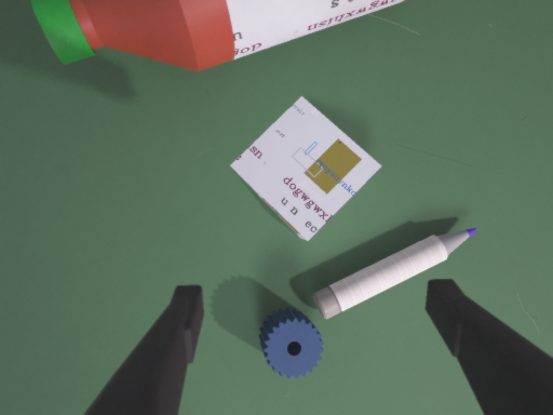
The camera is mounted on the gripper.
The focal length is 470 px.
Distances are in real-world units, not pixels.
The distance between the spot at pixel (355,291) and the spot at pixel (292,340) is 4.0 cm.
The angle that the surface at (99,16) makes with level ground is 44°.
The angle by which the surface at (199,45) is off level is 64°.
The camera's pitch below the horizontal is 82°.
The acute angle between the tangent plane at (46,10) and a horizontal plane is 2°.
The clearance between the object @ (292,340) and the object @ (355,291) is 0.6 cm.
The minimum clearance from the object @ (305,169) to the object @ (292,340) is 3.6 cm.
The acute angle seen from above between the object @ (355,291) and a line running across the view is 24°.
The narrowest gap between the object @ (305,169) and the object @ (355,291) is 2.7 cm.
